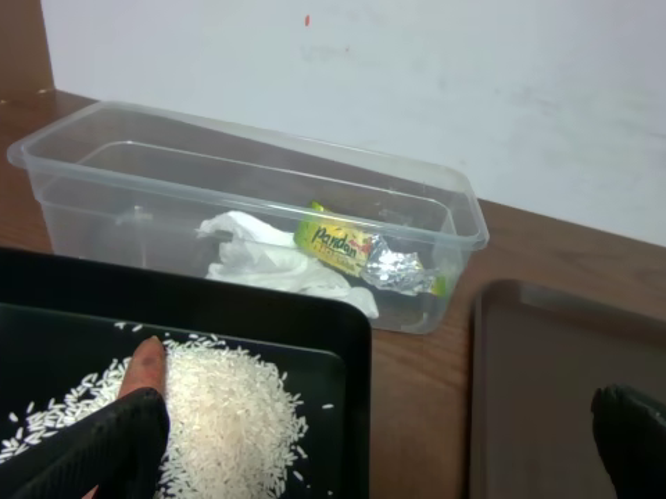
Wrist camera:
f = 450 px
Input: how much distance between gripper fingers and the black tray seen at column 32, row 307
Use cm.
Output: 31.2 cm
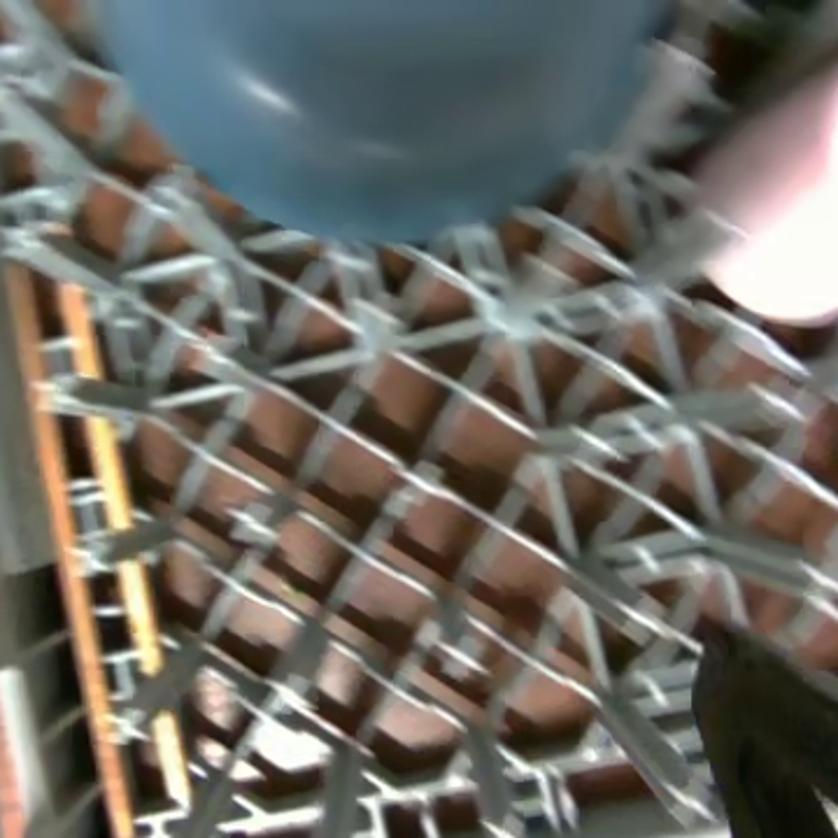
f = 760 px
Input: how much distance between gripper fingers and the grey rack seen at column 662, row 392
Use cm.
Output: 25.1 cm
